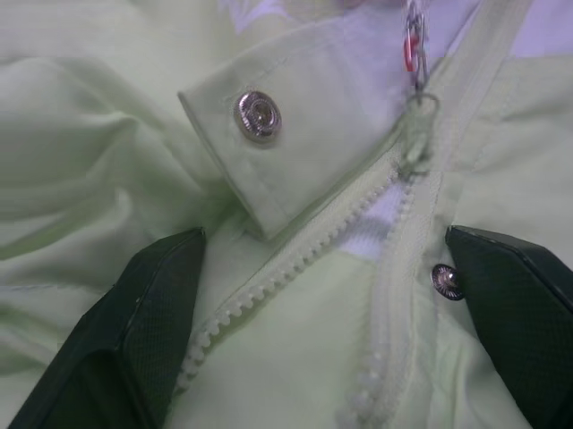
<question>How much distance separates the camera from the slider near [415, 99]? (Unit: inches) Tell me briefly.</question>
<answer>Estimated at 4.6 in.</answer>
<question>Depth of the zipper teeth near [295, 264] from the viewer? (Unit: inches) Answer in a sentence.</question>
<answer>I'd say 3.7 in.</answer>
<question>Report the point-to-point distance between the slider near [415, 99] and the snap button near [258, 114]. (Unit: inches) Answer in a sentence.</question>
<answer>I get 2.3 in.</answer>
<question>Given 2 in, is pixel [76, 206] nearer the camera than that? (yes/no)</question>
<answer>No.</answer>
<question>Say the depth of the snap button near [258, 114]. (Unit: inches) Answer in a sentence.</question>
<answer>The camera is 3.3 in from the snap button near [258, 114].</answer>
